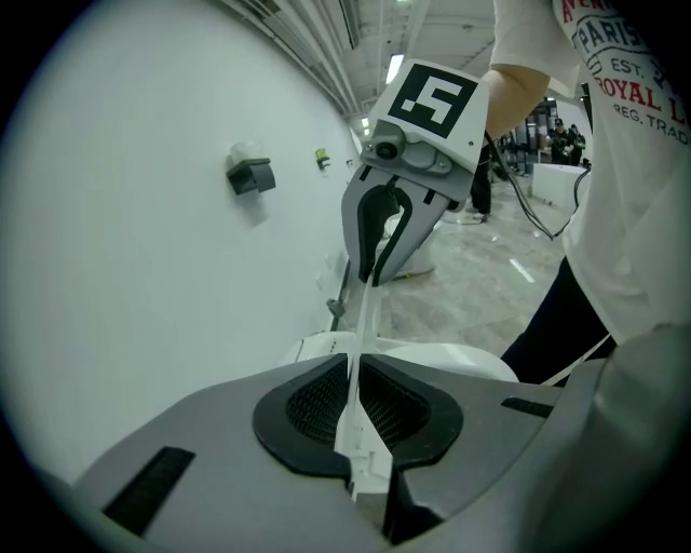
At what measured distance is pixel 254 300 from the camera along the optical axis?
0.553 metres

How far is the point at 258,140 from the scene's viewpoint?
0.628 metres

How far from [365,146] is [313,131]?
191.6 centimetres

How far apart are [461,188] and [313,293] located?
3.094 ft

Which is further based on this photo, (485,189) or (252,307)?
(485,189)

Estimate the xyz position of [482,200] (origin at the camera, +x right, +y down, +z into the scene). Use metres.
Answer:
(1.831, -1.030, 1.784)

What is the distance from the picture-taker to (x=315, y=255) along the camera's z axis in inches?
42.78

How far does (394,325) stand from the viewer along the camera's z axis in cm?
104.3

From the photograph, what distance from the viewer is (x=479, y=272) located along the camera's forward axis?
1110mm

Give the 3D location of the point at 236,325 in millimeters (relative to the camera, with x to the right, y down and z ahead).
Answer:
(-369, 168, 461)

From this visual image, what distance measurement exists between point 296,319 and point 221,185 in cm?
65.7

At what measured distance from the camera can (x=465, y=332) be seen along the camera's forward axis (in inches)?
32.09

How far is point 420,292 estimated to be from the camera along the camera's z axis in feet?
3.909

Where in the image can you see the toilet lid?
(454, 360)

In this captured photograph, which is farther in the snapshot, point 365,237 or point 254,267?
point 254,267

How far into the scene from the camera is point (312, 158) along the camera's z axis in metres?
1.273

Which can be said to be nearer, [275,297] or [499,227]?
[275,297]

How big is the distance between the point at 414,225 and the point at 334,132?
318.4 centimetres
